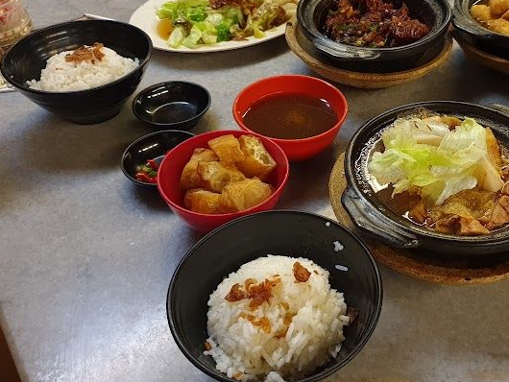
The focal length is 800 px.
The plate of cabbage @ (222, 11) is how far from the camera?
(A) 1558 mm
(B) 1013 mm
B
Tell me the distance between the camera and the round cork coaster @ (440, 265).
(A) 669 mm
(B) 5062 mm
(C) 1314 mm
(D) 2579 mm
A
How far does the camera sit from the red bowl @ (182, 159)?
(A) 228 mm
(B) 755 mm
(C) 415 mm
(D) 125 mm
B
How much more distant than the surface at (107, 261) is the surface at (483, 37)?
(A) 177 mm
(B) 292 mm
A
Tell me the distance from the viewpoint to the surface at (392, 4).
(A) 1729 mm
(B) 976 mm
B
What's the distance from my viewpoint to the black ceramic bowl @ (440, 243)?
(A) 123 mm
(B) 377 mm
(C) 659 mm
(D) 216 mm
C
